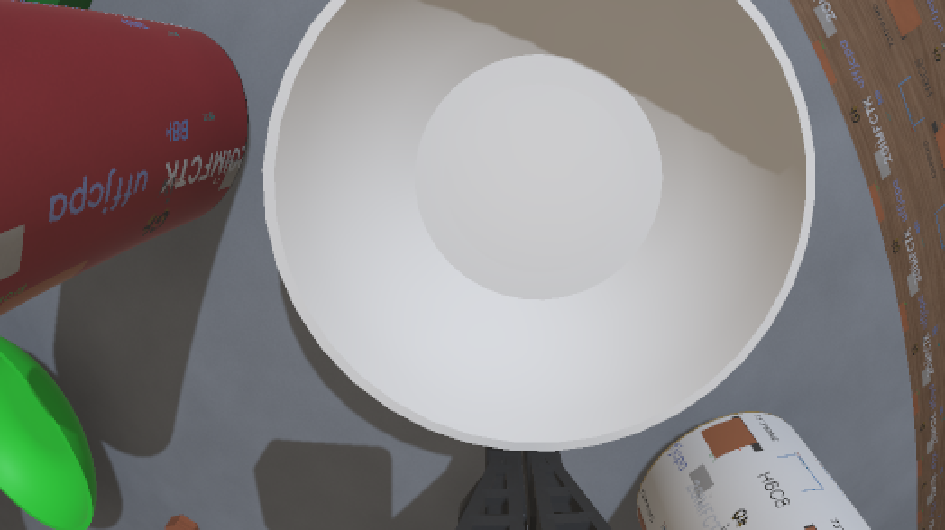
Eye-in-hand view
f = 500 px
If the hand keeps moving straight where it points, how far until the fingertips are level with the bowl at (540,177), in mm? 24 millimeters in the pointing direction.
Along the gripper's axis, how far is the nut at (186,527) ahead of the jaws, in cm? Estimated 2.3 centimeters.
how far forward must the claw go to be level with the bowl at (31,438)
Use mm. Still 26 millimeters.
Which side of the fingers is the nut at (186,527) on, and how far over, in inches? 6.1 inches to the left, more or less.
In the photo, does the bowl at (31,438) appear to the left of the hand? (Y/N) Y
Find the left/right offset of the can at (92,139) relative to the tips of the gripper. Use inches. Estimate: 3.3 inches to the left.
